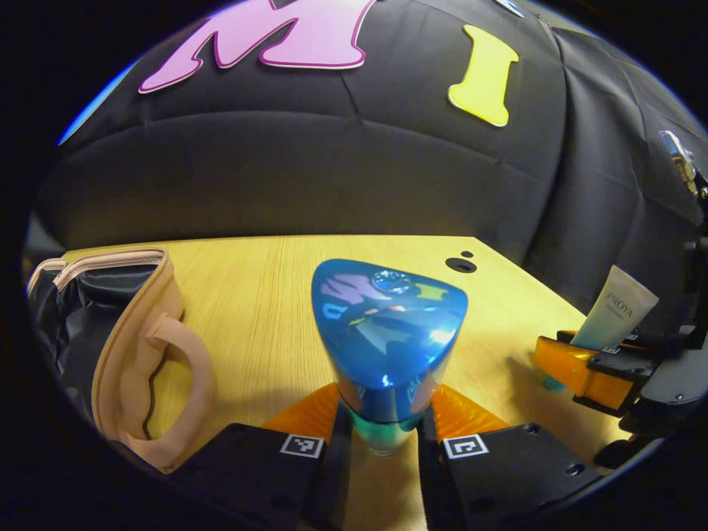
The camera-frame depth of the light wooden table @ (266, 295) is 10.5 in.
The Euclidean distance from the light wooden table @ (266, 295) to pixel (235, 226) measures 7.3 in.
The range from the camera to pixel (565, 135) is 13.1 in.
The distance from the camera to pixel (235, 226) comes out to 14.7 in.
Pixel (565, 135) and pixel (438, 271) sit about 21.4 in from each other.
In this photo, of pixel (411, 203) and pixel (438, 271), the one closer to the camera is pixel (438, 271).
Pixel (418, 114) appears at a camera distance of 11.7 in.
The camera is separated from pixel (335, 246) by 15.5 in.
